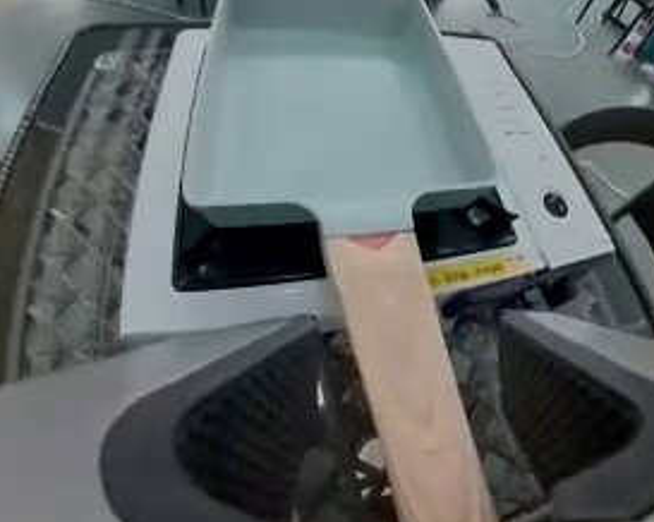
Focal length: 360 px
How far does the camera sit from point (372, 338)? No need to be exact. around 6 inches
Any pale rectangular frying pan in view? True or false? true
Point to a white portable stove. (542, 171)
Judging by depth only, is point (470, 144) nearer to the viewer than point (595, 159)? True or false? true
